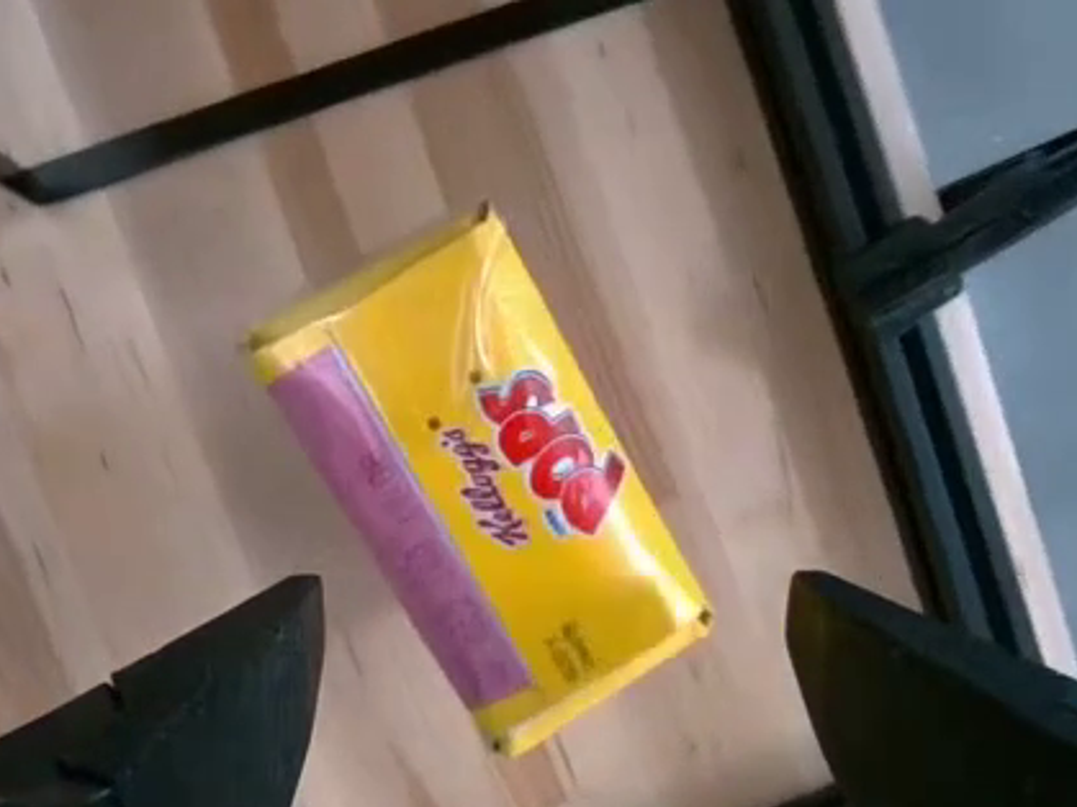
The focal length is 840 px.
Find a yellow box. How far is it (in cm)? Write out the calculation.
Pixel: (415, 368)
Endpoints: (363, 270), (614, 689)
Span in pixels = √((614 − 363)² + (689 − 270)²) = 488 px
Actual span ≈ 6.9 cm
Depth = focal length × actual span ÷ span in pixels = 840 × 6.9 ÷ 488 = 11.9 cm
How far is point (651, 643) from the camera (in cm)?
11.9
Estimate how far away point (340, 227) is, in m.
0.235
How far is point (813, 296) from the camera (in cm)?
24.7
